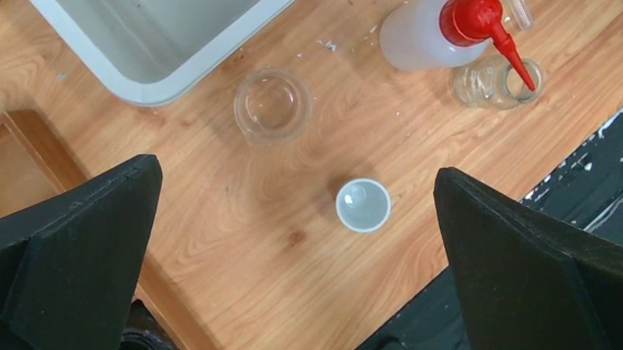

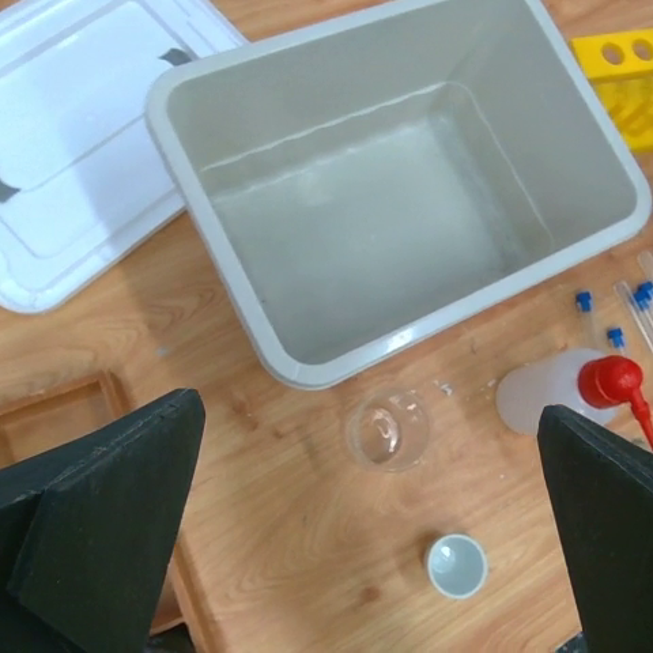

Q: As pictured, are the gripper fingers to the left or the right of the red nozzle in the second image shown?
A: left
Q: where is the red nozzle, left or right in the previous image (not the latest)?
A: right
